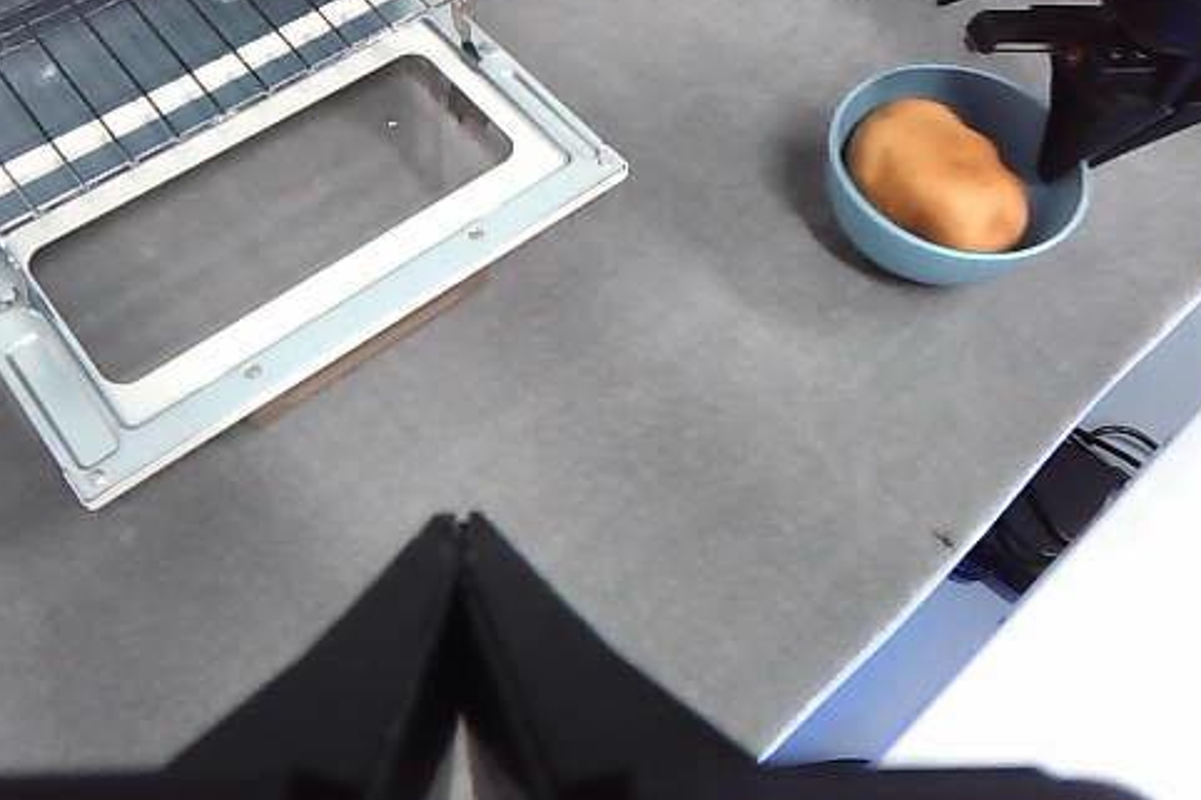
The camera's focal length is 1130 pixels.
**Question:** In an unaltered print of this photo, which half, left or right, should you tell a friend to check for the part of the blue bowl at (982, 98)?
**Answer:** Right

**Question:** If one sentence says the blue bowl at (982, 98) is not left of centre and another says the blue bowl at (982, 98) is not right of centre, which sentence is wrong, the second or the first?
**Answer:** The second

